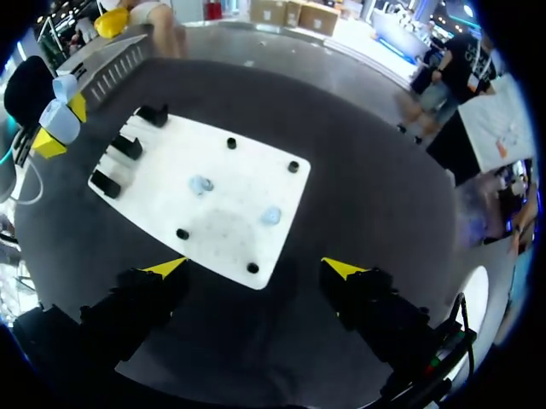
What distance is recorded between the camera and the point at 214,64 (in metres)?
0.28

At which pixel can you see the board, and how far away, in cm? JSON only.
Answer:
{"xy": [248, 170], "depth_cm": 20.6}

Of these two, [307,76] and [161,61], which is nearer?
[161,61]

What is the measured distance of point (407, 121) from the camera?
4.316ft

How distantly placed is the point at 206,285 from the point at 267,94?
28.3 cm

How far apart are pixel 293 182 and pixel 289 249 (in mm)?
75

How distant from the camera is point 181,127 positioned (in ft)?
0.73

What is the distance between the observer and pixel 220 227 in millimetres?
184

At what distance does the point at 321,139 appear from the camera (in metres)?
0.23

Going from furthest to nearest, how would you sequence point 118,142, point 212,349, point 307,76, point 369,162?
point 307,76, point 369,162, point 118,142, point 212,349

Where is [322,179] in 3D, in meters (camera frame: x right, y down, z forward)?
(0.074, -0.024, 0.214)

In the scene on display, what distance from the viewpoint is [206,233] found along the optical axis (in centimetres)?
18.1

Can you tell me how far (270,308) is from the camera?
0.539 ft

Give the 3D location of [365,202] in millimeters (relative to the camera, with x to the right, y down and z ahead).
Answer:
(134, 5, 208)

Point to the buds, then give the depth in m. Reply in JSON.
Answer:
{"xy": [202, 184], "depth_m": 0.177}

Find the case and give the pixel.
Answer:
(62, 119)

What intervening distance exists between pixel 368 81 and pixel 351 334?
2302 millimetres

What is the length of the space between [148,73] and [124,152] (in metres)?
0.25

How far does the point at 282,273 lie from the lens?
0.582ft

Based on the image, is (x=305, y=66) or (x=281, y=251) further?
(x=305, y=66)
